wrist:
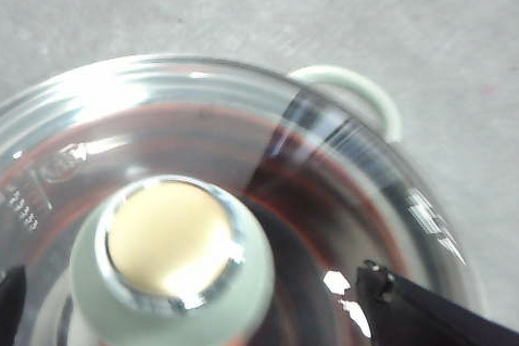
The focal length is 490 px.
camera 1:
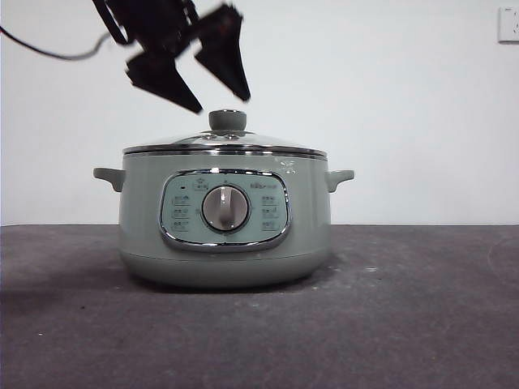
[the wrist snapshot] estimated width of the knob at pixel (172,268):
0.038 m
